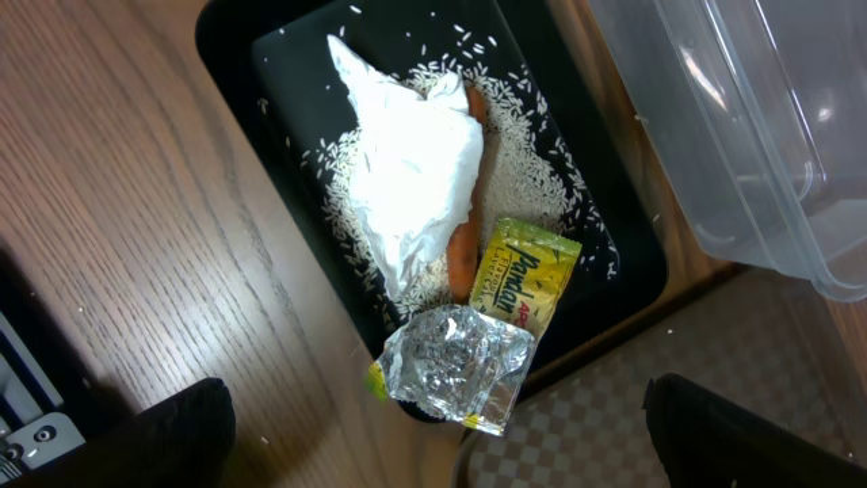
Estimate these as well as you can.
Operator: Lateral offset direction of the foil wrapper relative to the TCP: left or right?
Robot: right
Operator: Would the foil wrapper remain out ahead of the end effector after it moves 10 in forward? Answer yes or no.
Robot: no
